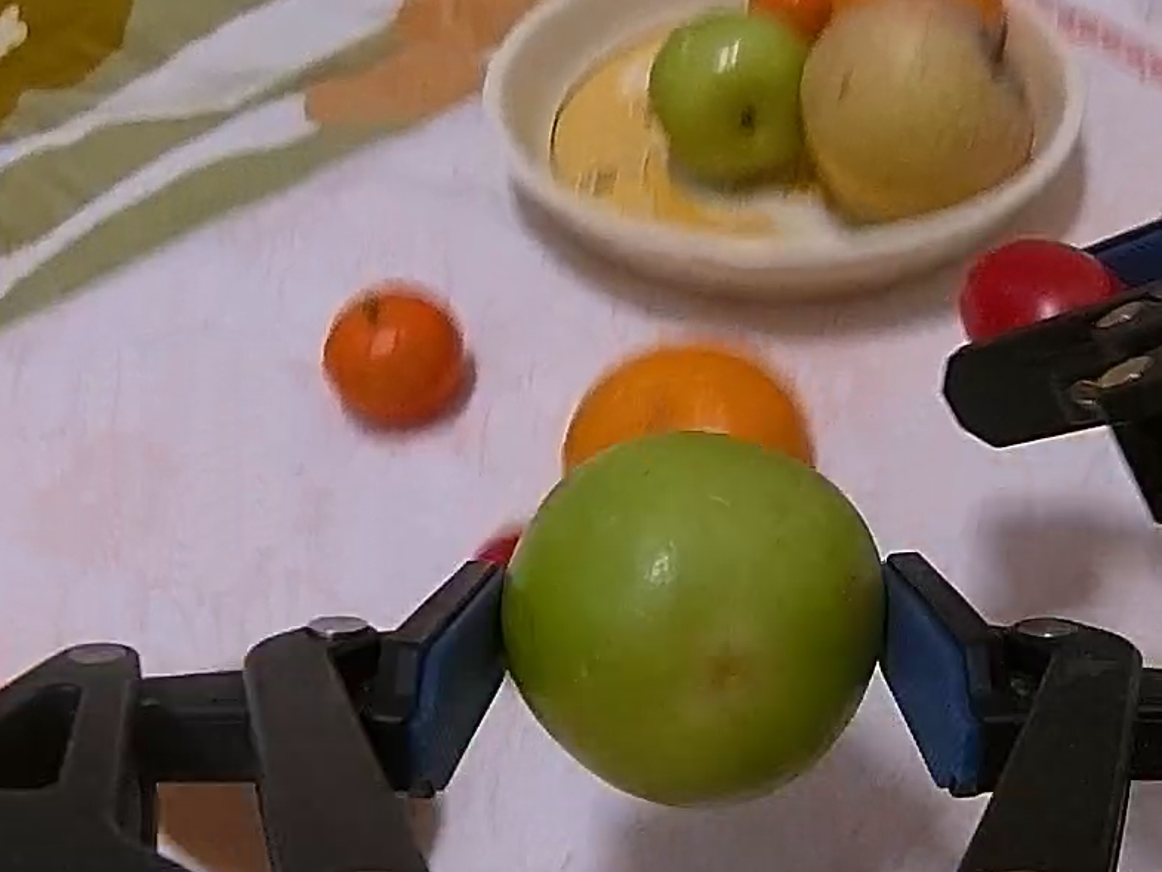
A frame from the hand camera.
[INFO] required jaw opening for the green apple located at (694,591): 2 in
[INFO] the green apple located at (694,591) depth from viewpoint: 5 in
